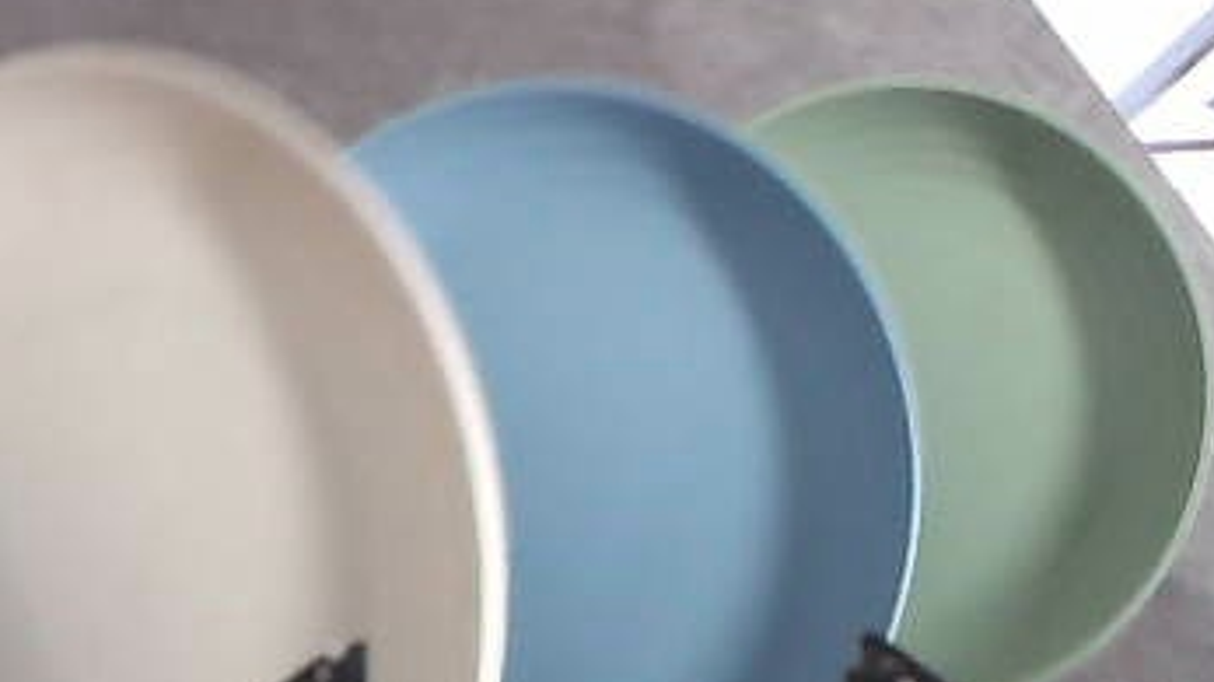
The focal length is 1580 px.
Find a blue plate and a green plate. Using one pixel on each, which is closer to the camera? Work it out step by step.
Blue plate: pixel (690, 368), depth ≈ 39.5 cm
Green plate: pixel (1030, 274), depth ≈ 50.3 cm
Depths: 39.5 < 50.3
Closer: blue plate
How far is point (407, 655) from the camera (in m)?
0.269
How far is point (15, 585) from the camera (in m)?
0.325
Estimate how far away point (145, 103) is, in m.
0.307
